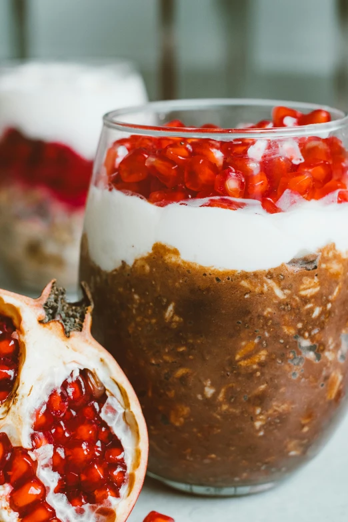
the pomegranate seed @ <20, 467> camera range (centimetres):
27.3
the pomegranate seed @ <20, 467> aperture needed (centimetres):
0.8
real distance the glass base @ <214, 490> to the pomegranate seed @ <20, 467> (centimetres):
6.7
the glass base @ <214, 490> z distance from camera (centimetres):
30.9
